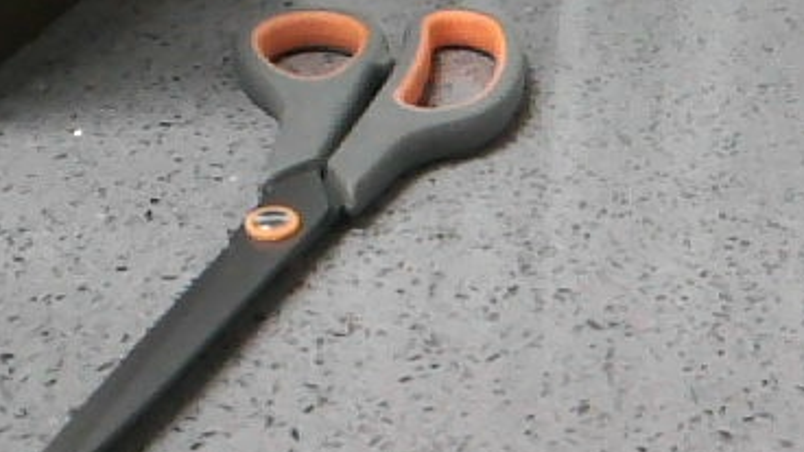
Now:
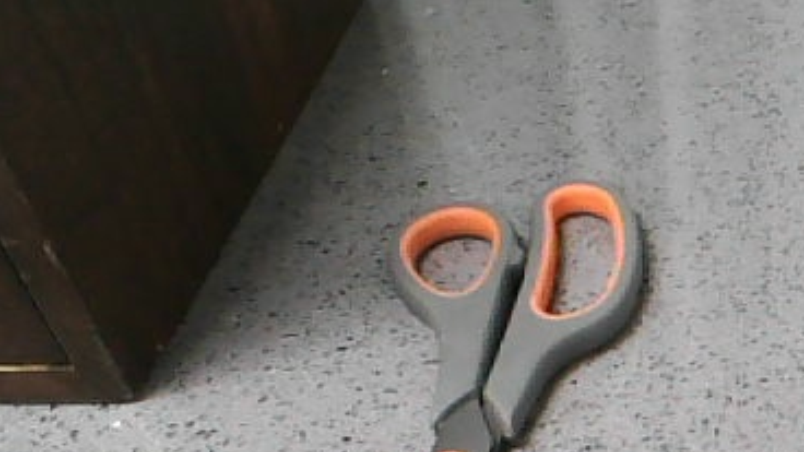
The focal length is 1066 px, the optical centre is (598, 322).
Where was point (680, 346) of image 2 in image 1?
[556, 163]
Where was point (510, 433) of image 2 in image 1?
[351, 205]
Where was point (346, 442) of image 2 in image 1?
[153, 202]
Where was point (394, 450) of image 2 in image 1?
[210, 215]
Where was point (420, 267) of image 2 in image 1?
[272, 60]
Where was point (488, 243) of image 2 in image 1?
[352, 53]
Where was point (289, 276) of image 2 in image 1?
[117, 58]
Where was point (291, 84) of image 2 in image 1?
out of view
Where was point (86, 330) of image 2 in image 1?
out of view
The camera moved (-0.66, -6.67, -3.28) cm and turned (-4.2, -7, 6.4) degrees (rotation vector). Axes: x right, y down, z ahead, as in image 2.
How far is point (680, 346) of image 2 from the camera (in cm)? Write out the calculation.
Match in image 1: (556, 163)
Lens distortion: small
Corrected for the turn = (556, 163) rotated by (4.2, 7, -6.4) degrees = (664, 80)
Shift in y = 80 - 346 = -266 px
Pixels from centre = 80 - 322 = -242 px
Depth = (focal length · move down - pixels from centre · move ahead) / shift = (1066 · (-6.67) - (-242) · (-3.28)) / (-266) = (-7110.22 - 793.76) / (-266) = -7903.98 / (-266) = 29.7 cm
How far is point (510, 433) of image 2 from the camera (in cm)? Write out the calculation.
Match in image 1: (351, 205)
Lens distortion: small
Corrected for the turn = (351, 205) rotated by (4.2, 7, -6.4) degrees = (468, 149)
Shift in y = 149 - 433 = -284 px
Pixels from centre = 149 - 322 = -173 px
Depth = (focal length · move down - pixels from centre · move ahead) / shift = (1066 · (-6.67) - (-173) · (-3.28)) / (-284) = (-7110.22 - 567.44) / (-284) = -7677.66 / (-284) = 27.0 cm
